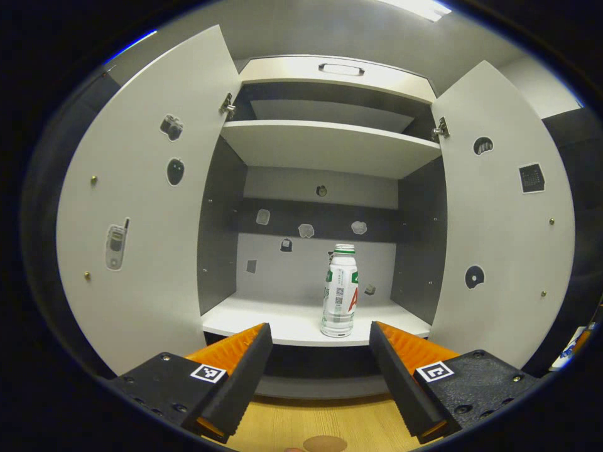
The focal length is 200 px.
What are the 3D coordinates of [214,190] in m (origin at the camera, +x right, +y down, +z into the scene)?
(-0.189, -0.086, 0.401)

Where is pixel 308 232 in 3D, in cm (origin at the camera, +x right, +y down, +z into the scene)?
(1.9, 2.2, 58.9)

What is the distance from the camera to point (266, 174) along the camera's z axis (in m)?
0.61

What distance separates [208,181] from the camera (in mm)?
366

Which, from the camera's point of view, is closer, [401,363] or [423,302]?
[401,363]

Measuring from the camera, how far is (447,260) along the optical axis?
0.987ft

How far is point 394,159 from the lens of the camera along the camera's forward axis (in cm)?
44.2

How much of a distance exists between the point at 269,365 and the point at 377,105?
816 mm

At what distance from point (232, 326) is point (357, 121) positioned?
0.68 m

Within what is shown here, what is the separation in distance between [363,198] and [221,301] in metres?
0.53

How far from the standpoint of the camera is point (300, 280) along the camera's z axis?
578 millimetres

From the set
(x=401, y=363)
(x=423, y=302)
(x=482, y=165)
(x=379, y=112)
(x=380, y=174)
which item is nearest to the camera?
(x=401, y=363)

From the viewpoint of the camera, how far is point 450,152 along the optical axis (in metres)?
0.30

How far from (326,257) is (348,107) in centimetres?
49.6

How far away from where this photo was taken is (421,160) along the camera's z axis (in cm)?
41.0

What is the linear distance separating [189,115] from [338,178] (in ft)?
1.56

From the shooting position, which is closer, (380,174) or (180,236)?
(180,236)

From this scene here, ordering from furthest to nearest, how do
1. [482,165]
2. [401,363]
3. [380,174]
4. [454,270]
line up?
[380,174], [454,270], [482,165], [401,363]

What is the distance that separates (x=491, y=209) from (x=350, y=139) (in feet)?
1.04

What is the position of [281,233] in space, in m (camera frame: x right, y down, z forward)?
(-0.061, 0.024, 0.590)

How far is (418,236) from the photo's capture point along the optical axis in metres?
0.44

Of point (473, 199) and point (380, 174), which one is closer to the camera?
point (473, 199)

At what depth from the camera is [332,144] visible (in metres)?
0.42
